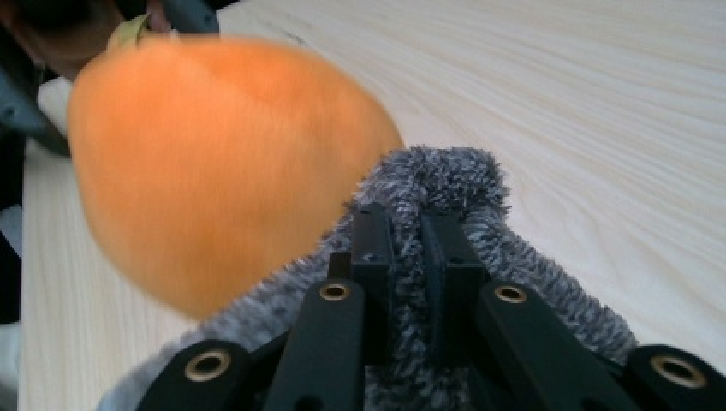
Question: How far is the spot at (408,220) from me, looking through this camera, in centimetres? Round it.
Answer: About 9 cm

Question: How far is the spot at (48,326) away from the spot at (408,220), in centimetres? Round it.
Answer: About 21 cm

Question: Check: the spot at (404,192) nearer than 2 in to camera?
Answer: No

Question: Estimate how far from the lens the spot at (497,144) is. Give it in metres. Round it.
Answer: About 0.22 m

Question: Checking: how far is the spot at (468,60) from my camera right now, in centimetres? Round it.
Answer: About 29 cm

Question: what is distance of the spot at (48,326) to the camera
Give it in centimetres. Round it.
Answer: About 19 cm

